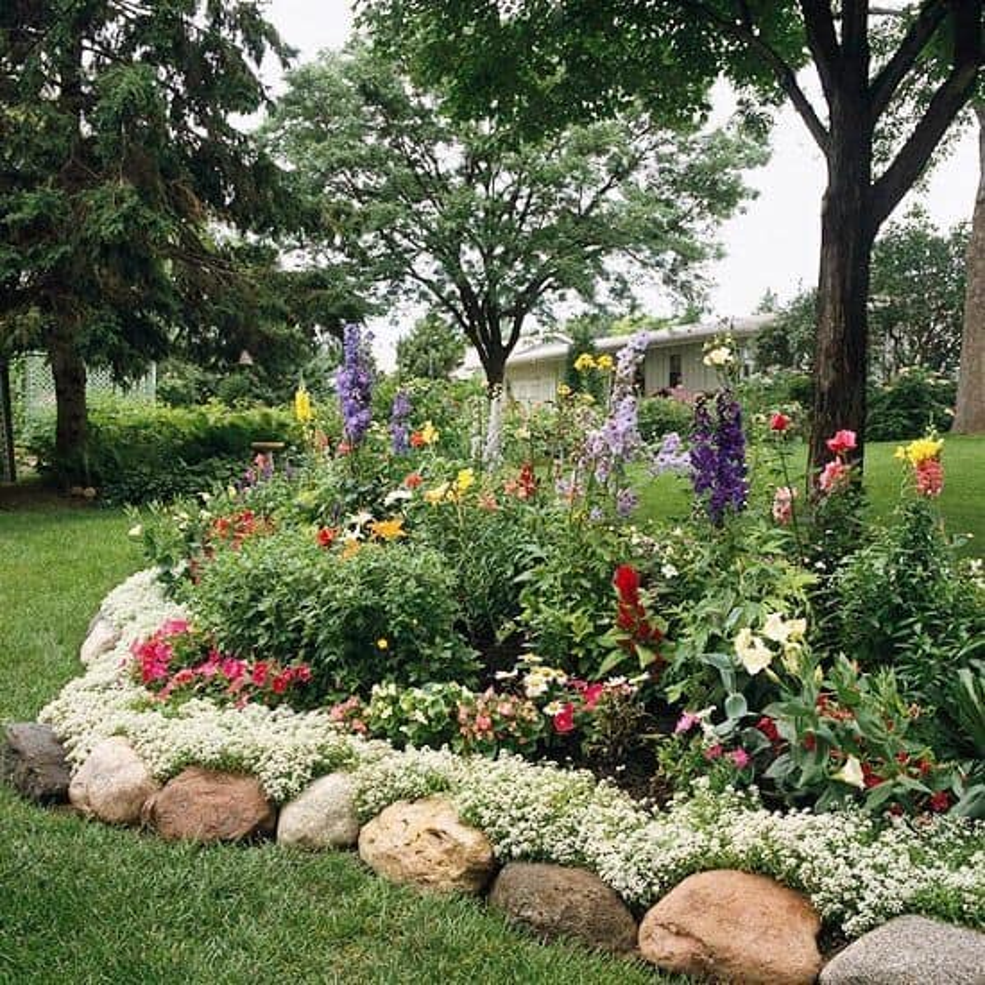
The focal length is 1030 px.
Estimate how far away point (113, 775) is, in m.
3.268
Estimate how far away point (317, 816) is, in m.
2.996
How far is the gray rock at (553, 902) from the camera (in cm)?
252.1
